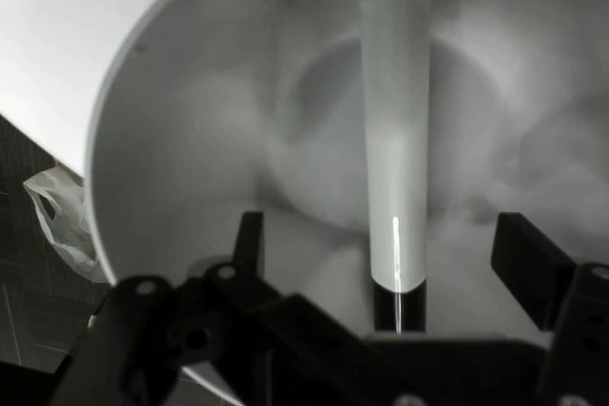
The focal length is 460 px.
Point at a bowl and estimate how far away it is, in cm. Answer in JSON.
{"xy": [180, 140], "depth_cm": 14.7}
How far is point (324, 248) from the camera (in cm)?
20.3
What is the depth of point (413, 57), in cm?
14.1
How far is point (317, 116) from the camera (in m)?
0.180
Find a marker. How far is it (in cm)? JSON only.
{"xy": [398, 140], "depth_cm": 15.2}
